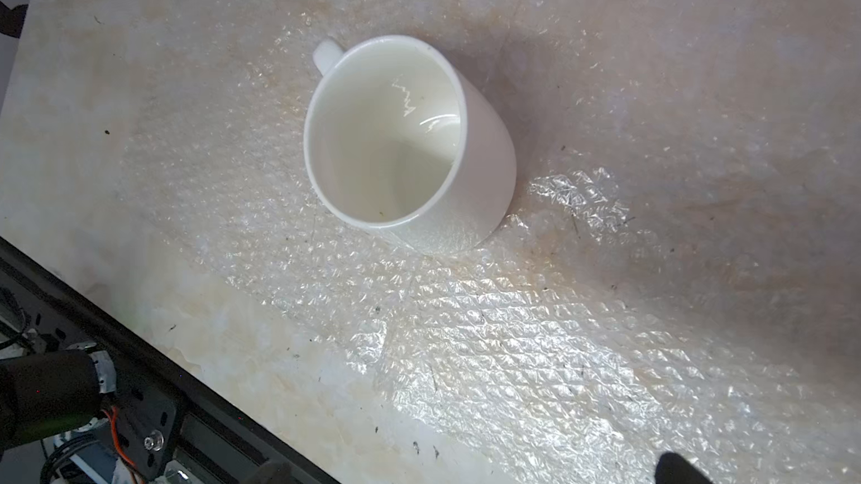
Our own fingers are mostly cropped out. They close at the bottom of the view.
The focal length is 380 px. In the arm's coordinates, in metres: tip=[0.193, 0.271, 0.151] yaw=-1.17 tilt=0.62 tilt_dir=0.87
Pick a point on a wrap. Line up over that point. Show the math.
Wrap: pixel (588, 362)
Where the gripper would land: (547, 378)
Offset right in the image ≈ 0.025 m
Offset up in the image ≈ 0.010 m
Image right, in the arm's axes = (cos(yaw), sin(yaw)) = (cos(-1.17), sin(-1.17)) = (0.390, -0.921)
Image up, in the arm's axes = (-sin(yaw), cos(yaw)) = (0.921, 0.390)
Move = offset right · image right + offset up · image up = 0.025 · (0.390, -0.921) + 0.010 · (0.921, 0.390) = (0.019, -0.019) m
Goal = tip + move = (0.193, 0.271) + (0.019, -0.019) = (0.212, 0.252) m
Length of the move = √(0.019² + (-0.019)²) = 0.027 m
Lined up before moving (within 0.02 m)? 0.027 ≥ 0.02, so no
